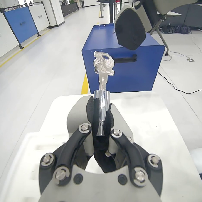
Looking at the lock at (102, 115) and pixel (137, 60), what sits nearer the lens is the lock at (102, 115).
The camera is separated from pixel (85, 50) by fifty-three centimetres.
Measured from the camera, pixel (5, 94) is one hundred seventy-five centimetres away.
The estimated distance from pixel (179, 42) to the lock at (102, 115) is three hundred fifty-nine centimetres.
When pixel (58, 114) and pixel (73, 41) are compared by distance to the camera, the closer is pixel (58, 114).
